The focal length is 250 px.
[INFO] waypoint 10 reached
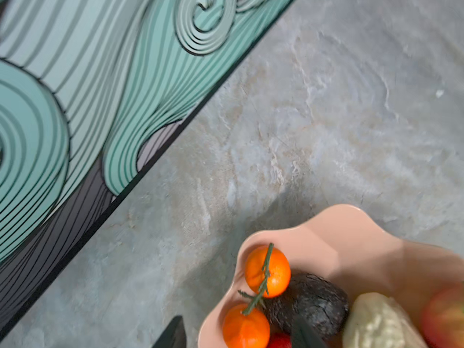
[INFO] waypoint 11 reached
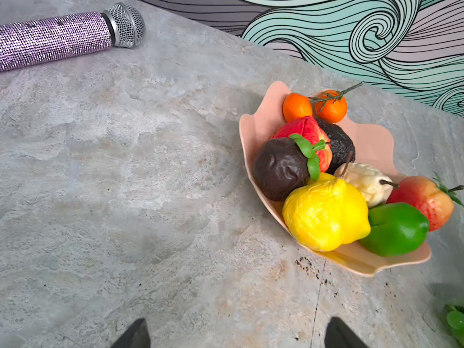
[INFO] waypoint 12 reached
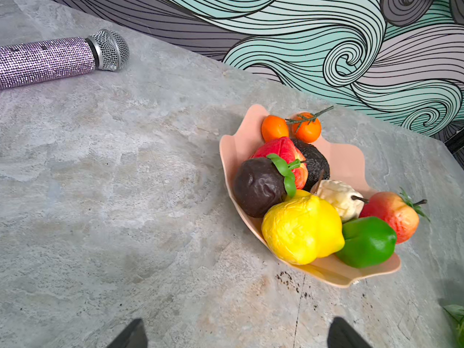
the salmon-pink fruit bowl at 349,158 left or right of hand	Right.
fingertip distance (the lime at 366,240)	20.7 cm.
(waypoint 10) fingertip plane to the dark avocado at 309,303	9.2 cm.
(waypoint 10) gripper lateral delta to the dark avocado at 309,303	Right by 6.7 cm.
